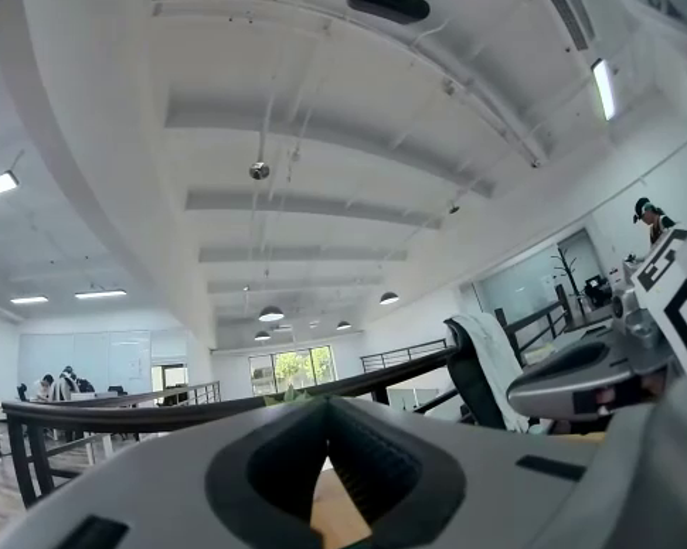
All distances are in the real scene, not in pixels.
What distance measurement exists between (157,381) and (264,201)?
13.405 ft

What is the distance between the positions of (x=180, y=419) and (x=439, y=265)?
5.31 m

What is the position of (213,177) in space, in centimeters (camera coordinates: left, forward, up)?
(167.9, 239.5, 131.1)

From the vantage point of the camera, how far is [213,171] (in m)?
2.33

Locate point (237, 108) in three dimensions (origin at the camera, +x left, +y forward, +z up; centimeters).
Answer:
(107.3, 179.6, 179.5)

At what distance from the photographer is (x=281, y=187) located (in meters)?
2.89

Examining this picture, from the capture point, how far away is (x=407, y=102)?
217.9cm

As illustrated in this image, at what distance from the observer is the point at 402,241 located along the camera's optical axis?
15.700ft

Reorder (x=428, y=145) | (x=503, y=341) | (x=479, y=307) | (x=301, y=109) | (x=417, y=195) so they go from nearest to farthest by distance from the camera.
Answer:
(x=503, y=341) < (x=301, y=109) < (x=428, y=145) < (x=417, y=195) < (x=479, y=307)

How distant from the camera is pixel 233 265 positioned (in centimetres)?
385.4

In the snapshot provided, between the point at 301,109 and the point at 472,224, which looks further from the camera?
the point at 472,224

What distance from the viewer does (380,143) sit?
2691 mm

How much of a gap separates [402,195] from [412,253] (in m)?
2.08

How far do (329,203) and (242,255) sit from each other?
1902 mm

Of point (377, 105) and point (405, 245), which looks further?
point (405, 245)

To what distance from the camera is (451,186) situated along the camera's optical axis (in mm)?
3605

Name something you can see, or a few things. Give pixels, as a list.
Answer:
- black railing [122,415]

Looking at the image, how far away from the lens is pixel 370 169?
117.71 inches
